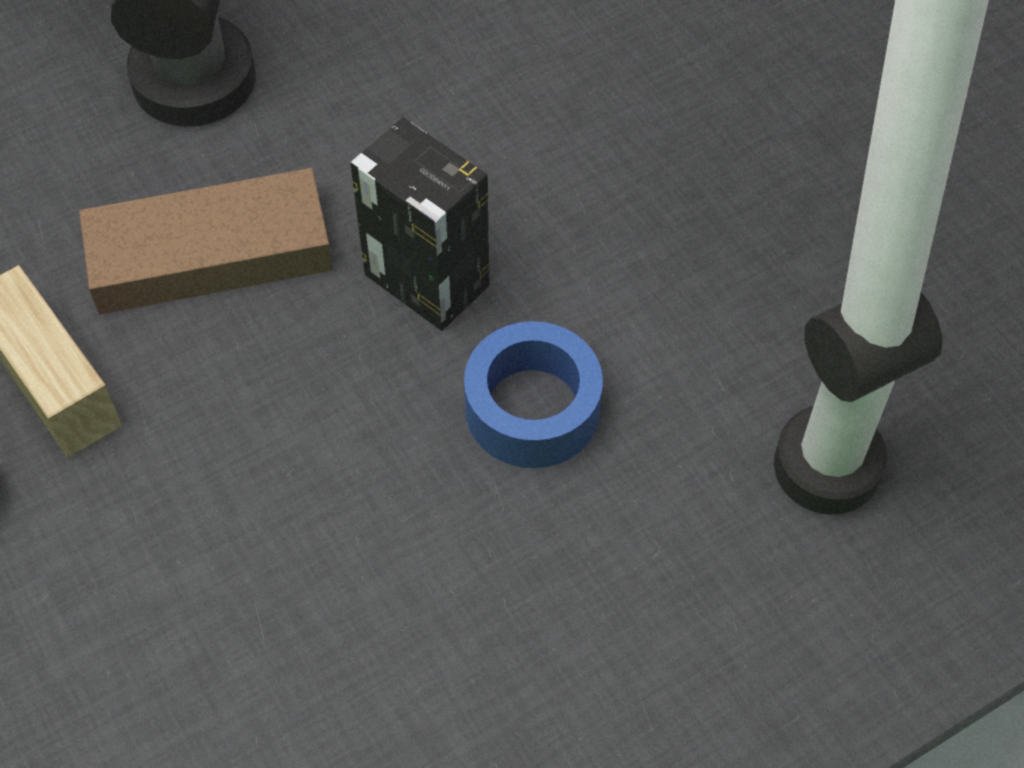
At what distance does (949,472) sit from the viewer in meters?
1.34

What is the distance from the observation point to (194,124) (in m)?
1.52

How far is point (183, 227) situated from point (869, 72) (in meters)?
0.67

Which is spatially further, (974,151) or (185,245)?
(974,151)

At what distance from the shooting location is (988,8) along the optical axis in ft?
5.28

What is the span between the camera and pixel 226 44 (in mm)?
1535

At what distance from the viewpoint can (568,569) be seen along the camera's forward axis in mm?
1297

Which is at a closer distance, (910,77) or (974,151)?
(910,77)

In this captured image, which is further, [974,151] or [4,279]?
[974,151]

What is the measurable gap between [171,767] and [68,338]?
1.172 ft

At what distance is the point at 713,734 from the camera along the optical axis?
122.8 cm

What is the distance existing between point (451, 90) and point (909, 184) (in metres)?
0.64

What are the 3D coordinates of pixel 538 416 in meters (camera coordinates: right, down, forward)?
(0.022, 0.027, 1.369)

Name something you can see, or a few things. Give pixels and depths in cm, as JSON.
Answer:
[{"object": "block", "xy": [51, 368], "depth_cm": 131.1}, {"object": "box", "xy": [422, 222], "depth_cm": 129.2}]

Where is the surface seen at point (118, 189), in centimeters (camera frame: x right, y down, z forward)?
(-35.9, -17.7, 149.1)

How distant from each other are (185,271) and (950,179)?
2.282 feet

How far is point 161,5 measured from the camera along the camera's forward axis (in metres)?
1.40

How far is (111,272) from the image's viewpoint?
139.3 centimetres
